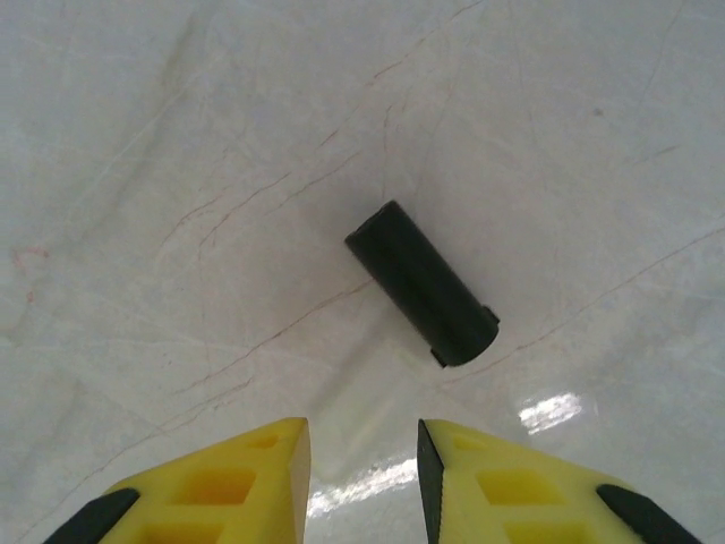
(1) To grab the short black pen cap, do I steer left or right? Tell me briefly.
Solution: The short black pen cap? right.
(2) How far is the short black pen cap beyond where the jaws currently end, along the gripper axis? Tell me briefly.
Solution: About 1.7 centimeters along the axis.
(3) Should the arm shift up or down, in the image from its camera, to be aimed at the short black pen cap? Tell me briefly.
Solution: It's up.
